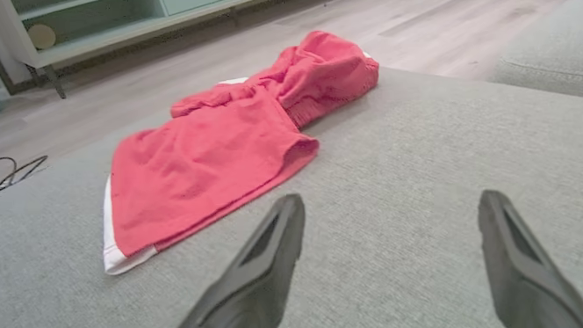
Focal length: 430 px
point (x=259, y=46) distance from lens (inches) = 82.9
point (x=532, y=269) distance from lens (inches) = 2.9
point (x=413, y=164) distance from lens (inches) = 11.2
